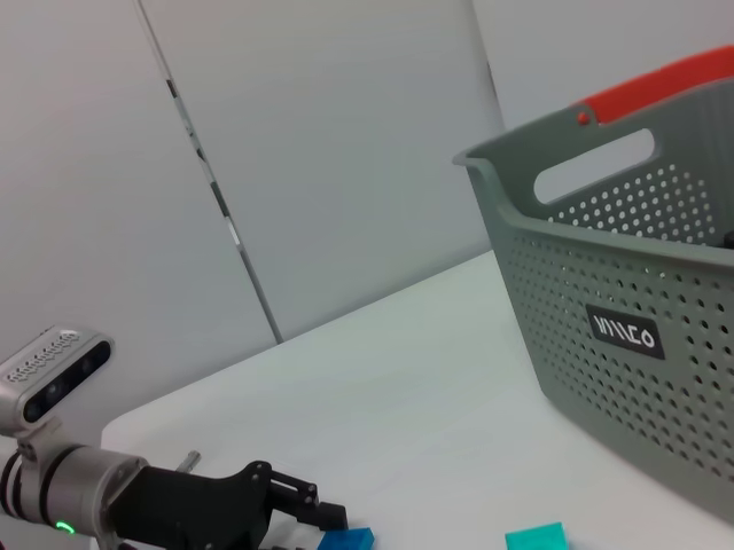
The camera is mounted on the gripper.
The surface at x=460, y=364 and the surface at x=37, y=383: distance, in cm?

Looks like 35.6 cm.

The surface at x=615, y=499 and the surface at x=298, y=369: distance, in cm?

Looks like 42.8 cm.

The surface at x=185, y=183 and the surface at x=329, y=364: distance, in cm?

Looks like 27.6 cm.

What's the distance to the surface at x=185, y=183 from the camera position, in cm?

81.5 cm or so.

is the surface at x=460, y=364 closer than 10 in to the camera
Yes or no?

No

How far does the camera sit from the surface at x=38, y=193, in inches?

The camera is 30.5 in from the surface at x=38, y=193.

